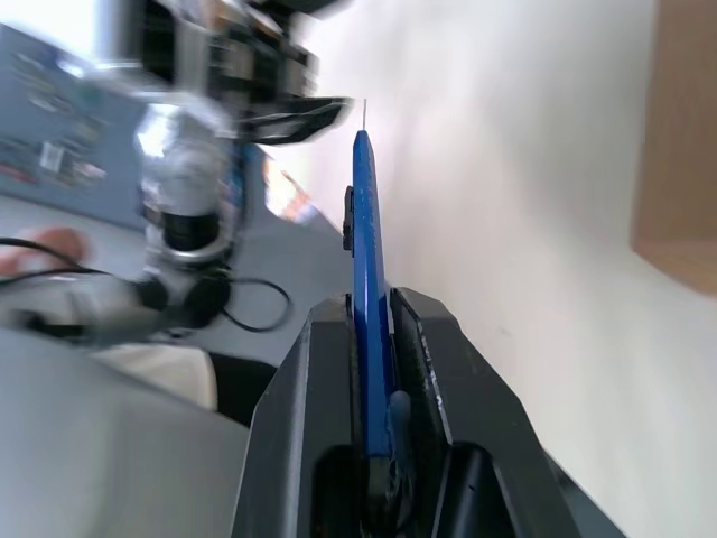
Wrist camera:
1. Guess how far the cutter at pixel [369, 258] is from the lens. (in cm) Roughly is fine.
Depth: 9 centimeters.
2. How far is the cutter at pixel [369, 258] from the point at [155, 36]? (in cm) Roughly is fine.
They're about 16 centimeters apart.
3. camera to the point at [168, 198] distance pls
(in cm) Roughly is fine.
Looks like 33 centimeters.
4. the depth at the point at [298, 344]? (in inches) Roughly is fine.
Roughly 3 inches.
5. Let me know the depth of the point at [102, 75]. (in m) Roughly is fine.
Close to 0.19 meters.
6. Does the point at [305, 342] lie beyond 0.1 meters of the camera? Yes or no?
no
